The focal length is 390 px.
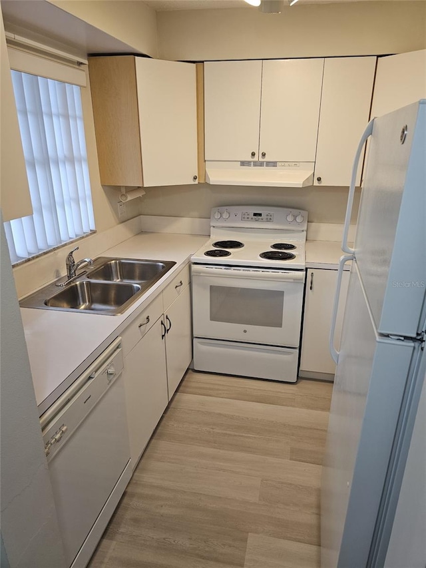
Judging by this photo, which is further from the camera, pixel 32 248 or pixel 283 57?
pixel 283 57

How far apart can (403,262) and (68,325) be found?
1303 mm

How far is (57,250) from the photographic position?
2.19 m

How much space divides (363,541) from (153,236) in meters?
2.56

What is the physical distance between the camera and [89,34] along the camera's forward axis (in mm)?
1961

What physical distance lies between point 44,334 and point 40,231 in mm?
739

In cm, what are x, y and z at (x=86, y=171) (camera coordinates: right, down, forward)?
(-80, -72, 250)

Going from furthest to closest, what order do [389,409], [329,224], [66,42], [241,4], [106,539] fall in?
[329,224]
[241,4]
[66,42]
[106,539]
[389,409]

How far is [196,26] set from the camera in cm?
263

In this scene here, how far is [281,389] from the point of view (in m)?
2.76

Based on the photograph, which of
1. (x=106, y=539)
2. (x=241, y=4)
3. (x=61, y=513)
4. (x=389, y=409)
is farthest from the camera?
(x=241, y=4)

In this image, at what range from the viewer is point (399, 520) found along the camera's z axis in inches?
34.4

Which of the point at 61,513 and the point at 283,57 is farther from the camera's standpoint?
the point at 283,57

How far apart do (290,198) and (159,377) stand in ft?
5.55

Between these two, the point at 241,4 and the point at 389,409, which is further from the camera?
the point at 241,4

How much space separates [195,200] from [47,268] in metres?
1.45

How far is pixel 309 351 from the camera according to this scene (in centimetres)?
275

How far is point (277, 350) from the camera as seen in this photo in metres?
2.75

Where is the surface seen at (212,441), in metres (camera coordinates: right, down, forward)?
(-0.01, 0.92, 2.29)

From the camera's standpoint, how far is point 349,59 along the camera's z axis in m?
2.41

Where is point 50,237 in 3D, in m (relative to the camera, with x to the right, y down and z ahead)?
(-0.89, -0.26, 2.17)

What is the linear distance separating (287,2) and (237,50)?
39 cm

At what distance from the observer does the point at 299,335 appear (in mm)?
2684
